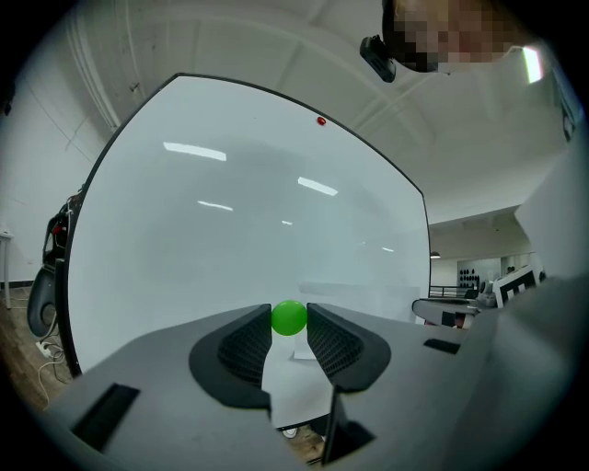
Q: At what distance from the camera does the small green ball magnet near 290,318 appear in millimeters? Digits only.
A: 108
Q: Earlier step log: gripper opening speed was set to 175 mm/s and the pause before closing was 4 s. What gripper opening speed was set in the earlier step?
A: 175 mm/s
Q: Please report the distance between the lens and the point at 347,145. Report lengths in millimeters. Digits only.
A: 364
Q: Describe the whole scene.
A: A gripper with dark, textured fingers points toward a large whiteboard, with a round green object between its fingertips. The board is mostly bare, with a small red item near its top edge and light reflections on its surface. Around it is a white-walled room with a wooden floor, and part of a person's blurred head shows at the top right.
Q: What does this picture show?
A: A wide-angle view from a gripper shows a green ball-like object between its fingers in front of a large whiteboard.
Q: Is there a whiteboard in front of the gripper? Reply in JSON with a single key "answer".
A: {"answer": "yes"}
